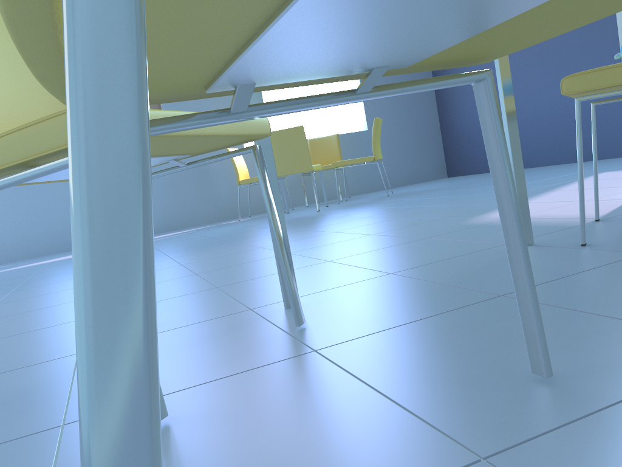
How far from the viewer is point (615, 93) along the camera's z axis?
1.13 m

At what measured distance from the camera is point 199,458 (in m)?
0.54

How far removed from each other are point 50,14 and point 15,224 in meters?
5.41

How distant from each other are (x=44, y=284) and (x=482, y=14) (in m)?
2.52

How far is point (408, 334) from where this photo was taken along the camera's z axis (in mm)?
812

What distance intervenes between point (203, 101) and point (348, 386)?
17.2 feet

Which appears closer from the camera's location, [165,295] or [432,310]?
[432,310]

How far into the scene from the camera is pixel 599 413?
1.60 feet

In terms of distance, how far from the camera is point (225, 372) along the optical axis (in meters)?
0.78

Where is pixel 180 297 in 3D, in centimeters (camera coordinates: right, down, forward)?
(-36, 18, 148)

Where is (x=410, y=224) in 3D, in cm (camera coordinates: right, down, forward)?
(42, -4, 225)

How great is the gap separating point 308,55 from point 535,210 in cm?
185

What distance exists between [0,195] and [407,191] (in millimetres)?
3742

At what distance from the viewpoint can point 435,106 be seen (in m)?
6.51

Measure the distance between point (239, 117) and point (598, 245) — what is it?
1051 mm

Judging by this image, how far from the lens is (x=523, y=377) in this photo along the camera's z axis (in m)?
0.59

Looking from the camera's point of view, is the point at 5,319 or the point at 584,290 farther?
the point at 5,319

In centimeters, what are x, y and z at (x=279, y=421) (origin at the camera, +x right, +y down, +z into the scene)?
(-3, 21, 59)

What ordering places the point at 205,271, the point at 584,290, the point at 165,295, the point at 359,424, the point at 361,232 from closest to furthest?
the point at 359,424 < the point at 584,290 < the point at 165,295 < the point at 205,271 < the point at 361,232

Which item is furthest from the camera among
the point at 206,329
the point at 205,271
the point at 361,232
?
the point at 361,232

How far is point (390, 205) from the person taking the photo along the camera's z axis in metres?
3.56

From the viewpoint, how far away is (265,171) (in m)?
0.94

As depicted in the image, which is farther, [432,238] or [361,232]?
[361,232]
